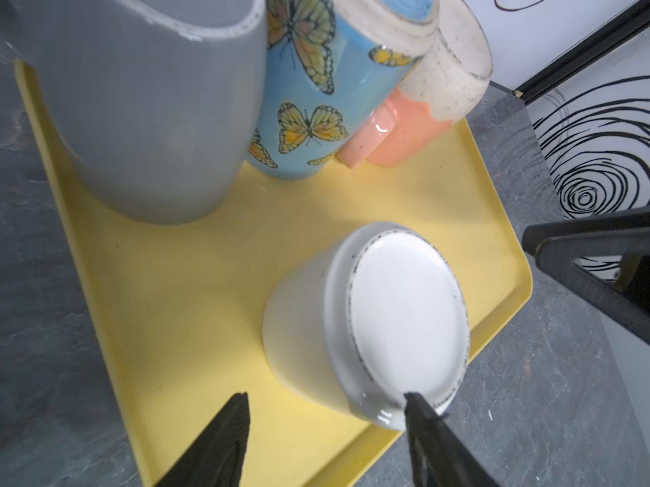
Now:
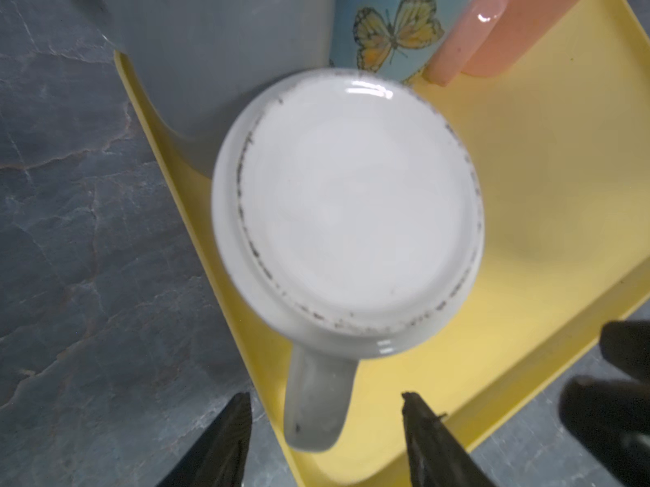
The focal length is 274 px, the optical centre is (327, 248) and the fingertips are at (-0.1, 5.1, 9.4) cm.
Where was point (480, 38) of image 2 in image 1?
[377, 141]
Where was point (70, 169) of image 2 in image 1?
out of view
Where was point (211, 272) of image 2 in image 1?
[97, 310]
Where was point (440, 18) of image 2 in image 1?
[345, 125]
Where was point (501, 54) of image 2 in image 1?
[392, 155]
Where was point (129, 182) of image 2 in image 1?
[3, 198]
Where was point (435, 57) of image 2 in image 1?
[343, 148]
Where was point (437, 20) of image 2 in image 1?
[343, 126]
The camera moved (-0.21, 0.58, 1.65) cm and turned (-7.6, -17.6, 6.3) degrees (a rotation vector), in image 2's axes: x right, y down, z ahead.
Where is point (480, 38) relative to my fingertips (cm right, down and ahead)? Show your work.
Same point in image 1: (377, 141)
Lens distortion: small, but non-square pixels can throw off triangulation
Depth ≈ 14.6 cm
Right of the camera ≈ 8.2 cm
Down from the camera ≈ -10.5 cm
Offset = (right, down, depth) − fingertips = (8.2, -10.5, 14.6) − (-0.1, 5.1, 9.4) = (8.3, -15.6, 5.2) cm
If I closed now, would that point be between the fingertips? no
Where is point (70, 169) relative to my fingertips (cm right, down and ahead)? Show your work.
Same point in image 1: out of view, so can't triangulate
Depth ≈ 13.7 cm
Right of the camera ≈ -12.9 cm
Down from the camera ≈ -3.7 cm
Offset = (right, down, depth) − fingertips = (-12.9, -3.7, 13.7) − (-0.1, 5.1, 9.4) = (-12.8, -8.8, 4.3) cm
If I closed now, would that point be between the fingertips? no
